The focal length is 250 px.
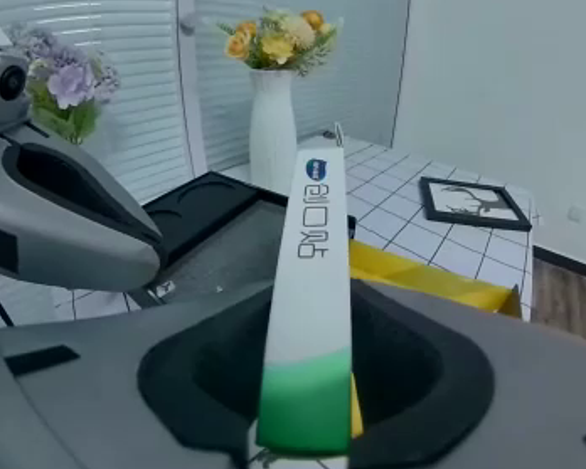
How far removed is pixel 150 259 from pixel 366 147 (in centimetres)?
71.0

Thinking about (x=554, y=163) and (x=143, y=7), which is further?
(x=554, y=163)

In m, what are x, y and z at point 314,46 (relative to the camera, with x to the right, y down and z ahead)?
(0.030, -0.312, 0.346)

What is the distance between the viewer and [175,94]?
1.425 feet

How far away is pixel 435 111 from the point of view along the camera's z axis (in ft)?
3.543

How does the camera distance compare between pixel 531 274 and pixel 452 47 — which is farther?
pixel 452 47

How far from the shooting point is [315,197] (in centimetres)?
10.6

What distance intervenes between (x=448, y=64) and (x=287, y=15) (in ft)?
3.548

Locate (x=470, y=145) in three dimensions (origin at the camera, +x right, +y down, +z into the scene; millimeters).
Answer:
(936, -420, 1087)

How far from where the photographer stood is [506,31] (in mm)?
671

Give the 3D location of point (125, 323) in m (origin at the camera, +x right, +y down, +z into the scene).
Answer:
(-0.045, 0.026, 0.066)

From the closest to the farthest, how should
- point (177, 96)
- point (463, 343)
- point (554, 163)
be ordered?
point (463, 343) < point (177, 96) < point (554, 163)

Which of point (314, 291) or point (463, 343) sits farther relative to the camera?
point (314, 291)

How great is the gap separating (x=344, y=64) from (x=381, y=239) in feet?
2.225

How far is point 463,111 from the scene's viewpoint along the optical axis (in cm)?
100.6

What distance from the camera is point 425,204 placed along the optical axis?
45.0 centimetres

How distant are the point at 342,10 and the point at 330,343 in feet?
2.974

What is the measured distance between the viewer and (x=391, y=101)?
42.89 inches

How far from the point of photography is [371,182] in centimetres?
53.3

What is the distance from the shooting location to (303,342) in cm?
7.9

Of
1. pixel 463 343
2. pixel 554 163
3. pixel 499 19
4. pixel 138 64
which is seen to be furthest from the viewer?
pixel 554 163

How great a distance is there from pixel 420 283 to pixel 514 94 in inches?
49.49

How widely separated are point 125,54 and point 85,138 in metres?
0.177
